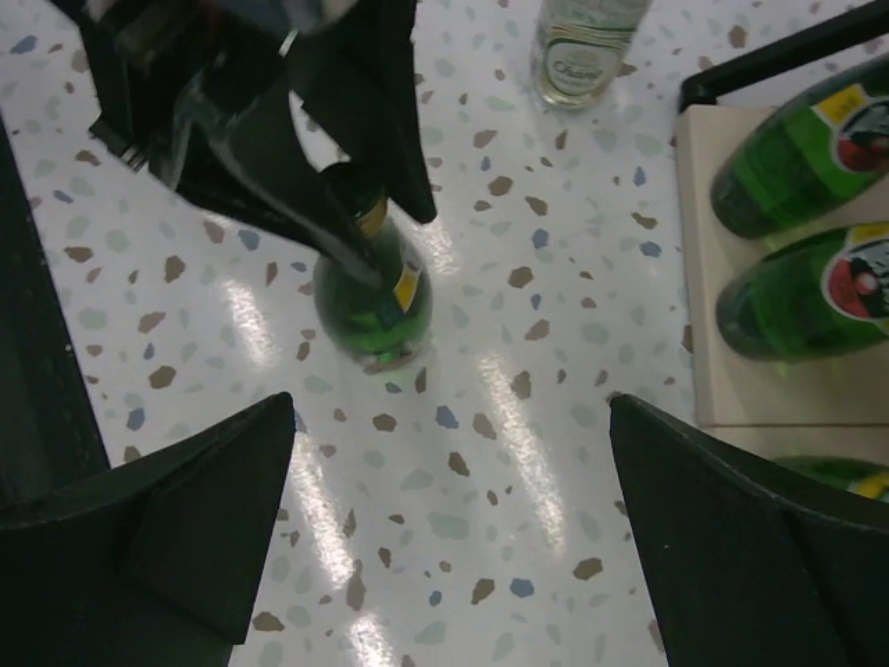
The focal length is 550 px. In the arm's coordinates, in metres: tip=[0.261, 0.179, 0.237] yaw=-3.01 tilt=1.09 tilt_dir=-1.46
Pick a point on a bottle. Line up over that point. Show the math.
Bottle: at (820, 152)
Where the gripper would land: (442, 438)
Offset right in the image ~ 0.196 m
Offset up in the image ~ 0.142 m
Image right, in the arm's axes = (cos(yaw), sin(yaw)) = (cos(-3.01), sin(-3.01)) = (-0.991, -0.131)
Image up, in the arm's axes = (-sin(yaw), cos(yaw)) = (0.131, -0.991)
Move = offset right * image right + offset up * image up = 0.196 * (-0.991, -0.131) + 0.142 * (0.131, -0.991) = (-0.176, -0.166) m
Target = tip + move = (0.261, 0.179) + (-0.176, -0.166) = (0.085, 0.013) m
Distance to move = sqrt((-0.176)**2 + (-0.166)**2) = 0.242 m
Lined up before the move (within 0.02 m)? 0.242 >= 0.02, so no
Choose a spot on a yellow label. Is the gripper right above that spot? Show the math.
Yellow label: at (843, 103)
Where the gripper would land: (442, 438)
Offset right in the image ~ 0.195 m
Offset up in the image ~ 0.156 m
Image right, in the arm's axes = (cos(yaw), sin(yaw)) = (cos(-3.01), sin(-3.01)) = (-0.991, -0.131)
Image up, in the arm's axes = (-sin(yaw), cos(yaw)) = (0.131, -0.991)
Move = offset right * image right + offset up * image up = 0.195 * (-0.991, -0.131) + 0.156 * (0.131, -0.991) = (-0.173, -0.180) m
Target = tip + move = (0.261, 0.179) + (-0.173, -0.180) = (0.088, -0.001) m
Distance to move = sqrt((-0.173)**2 + (-0.180)**2) = 0.250 m
Lined up (within 0.02 m)? 0.250 >= 0.02, so no
